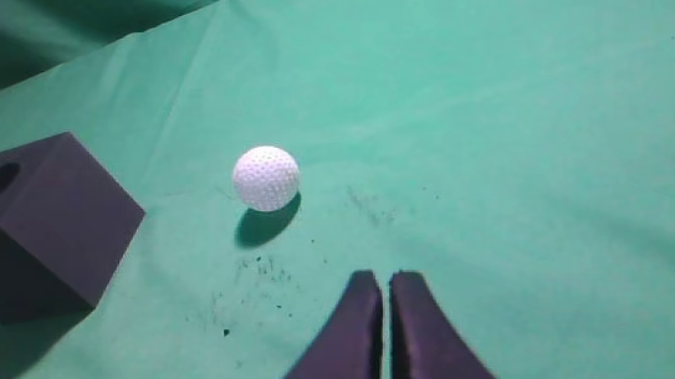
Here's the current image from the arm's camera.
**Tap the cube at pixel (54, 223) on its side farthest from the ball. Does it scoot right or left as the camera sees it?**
right

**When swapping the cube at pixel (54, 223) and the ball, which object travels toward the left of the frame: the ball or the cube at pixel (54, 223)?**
the ball

